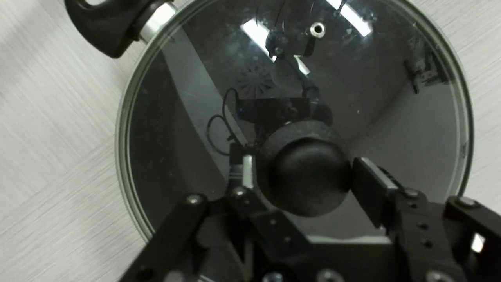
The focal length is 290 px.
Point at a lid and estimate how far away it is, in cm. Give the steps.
Position in the image: (348, 67)
Opposite edges: (118, 125), (465, 83)
Size in the image = √((465 - 118)² + (125 - 83)²) = 350 px
True size ≈ 23.6 cm
Depth = focal length × true size / size in the image = 290 × 23.6 / 350 = 19.6 cm
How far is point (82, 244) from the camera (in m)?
0.35
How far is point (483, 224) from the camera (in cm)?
10.3
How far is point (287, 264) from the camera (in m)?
0.08
